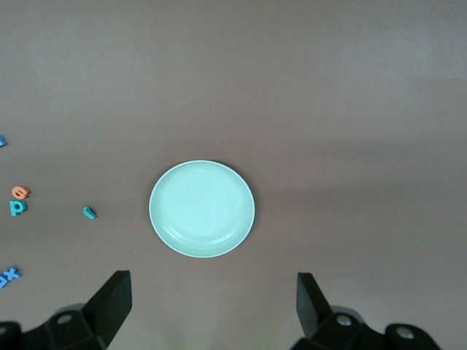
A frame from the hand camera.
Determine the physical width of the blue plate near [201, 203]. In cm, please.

19.8 cm.

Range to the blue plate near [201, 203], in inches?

21.7 in.

